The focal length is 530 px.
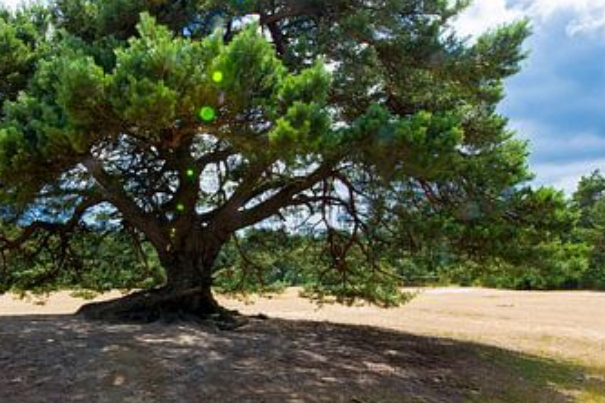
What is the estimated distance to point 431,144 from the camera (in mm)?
8868

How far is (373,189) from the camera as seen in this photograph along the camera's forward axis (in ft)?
38.1

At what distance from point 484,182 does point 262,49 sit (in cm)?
490

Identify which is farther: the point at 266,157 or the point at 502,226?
the point at 502,226

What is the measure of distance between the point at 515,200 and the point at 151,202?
24.8ft

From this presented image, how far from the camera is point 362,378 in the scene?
9.91 metres

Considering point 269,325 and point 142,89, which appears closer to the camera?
point 142,89

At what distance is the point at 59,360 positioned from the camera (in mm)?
8192

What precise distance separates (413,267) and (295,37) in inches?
264

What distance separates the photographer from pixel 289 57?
39.2 feet

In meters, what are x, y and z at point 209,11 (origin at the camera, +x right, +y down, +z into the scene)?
(-2.10, -3.88, 11.55)

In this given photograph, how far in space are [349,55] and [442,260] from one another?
193 inches

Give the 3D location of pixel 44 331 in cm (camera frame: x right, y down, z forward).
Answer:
(-574, 285, 1055)

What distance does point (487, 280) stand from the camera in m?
13.1

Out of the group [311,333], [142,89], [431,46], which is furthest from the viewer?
[311,333]

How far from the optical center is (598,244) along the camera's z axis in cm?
6819

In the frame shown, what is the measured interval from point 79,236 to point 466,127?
32.1ft

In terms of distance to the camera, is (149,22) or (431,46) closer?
(149,22)

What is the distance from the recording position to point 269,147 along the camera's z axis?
8.00 metres

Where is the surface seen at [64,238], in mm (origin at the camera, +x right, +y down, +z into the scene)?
(-6355, 932, 13025)

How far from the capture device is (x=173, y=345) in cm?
1005

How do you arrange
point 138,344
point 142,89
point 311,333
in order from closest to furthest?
point 142,89 → point 138,344 → point 311,333

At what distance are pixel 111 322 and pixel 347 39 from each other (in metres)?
8.40
